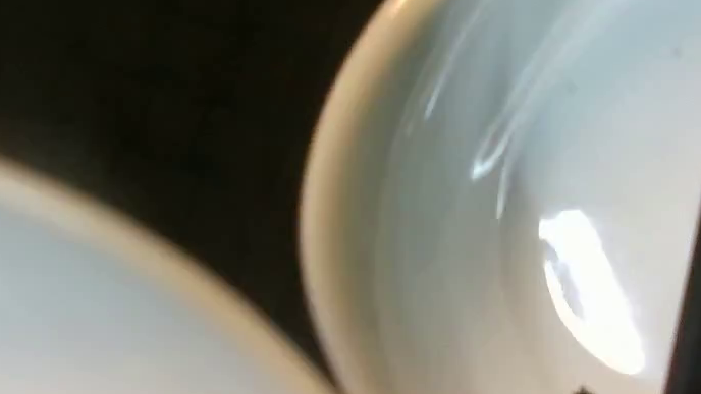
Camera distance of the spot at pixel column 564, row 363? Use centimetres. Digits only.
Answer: 15.5
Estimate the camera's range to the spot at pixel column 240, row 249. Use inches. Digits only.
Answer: 5.7
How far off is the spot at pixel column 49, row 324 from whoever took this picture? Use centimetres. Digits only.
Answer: 14.4
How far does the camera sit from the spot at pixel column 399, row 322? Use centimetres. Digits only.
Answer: 14.2
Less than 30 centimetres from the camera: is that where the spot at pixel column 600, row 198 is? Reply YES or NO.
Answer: YES.
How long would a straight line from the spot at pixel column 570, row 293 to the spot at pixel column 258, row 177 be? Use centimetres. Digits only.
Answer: 5.4
